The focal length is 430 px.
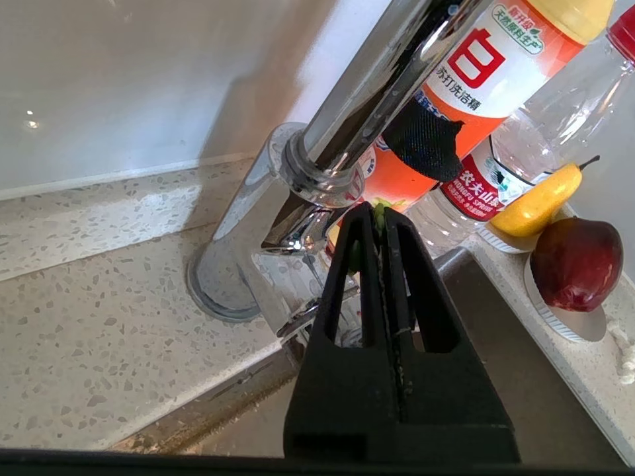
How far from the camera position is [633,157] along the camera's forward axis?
398mm

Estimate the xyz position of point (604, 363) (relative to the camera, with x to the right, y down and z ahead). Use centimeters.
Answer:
(27.6, 12.0, 39.4)

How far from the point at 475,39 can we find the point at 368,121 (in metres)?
0.077

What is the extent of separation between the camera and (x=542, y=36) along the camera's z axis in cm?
17.5

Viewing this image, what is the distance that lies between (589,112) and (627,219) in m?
0.236

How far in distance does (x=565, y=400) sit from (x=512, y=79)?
319 mm

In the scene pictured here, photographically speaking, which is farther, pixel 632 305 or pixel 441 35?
pixel 632 305

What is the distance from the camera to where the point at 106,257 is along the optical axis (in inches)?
9.09

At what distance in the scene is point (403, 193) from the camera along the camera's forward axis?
0.821 feet

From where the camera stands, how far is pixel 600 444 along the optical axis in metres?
0.362

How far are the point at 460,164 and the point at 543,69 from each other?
64 millimetres

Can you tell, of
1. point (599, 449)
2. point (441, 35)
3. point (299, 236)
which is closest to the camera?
point (441, 35)

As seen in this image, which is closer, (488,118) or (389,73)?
(389,73)

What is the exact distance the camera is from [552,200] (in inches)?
15.24

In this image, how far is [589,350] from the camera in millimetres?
391

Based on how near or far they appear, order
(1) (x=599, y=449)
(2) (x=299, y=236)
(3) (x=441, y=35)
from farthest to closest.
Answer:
(1) (x=599, y=449)
(2) (x=299, y=236)
(3) (x=441, y=35)

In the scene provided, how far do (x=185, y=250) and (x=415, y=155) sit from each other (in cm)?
14.4

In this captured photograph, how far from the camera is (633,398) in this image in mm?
386

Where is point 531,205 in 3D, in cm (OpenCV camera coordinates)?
(20.0, -3.1, 38.9)

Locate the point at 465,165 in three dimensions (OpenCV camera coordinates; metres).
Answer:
(0.099, -0.048, 0.279)

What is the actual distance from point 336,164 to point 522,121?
0.510ft

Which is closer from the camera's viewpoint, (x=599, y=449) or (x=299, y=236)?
(x=299, y=236)

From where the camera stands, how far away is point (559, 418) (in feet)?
1.253
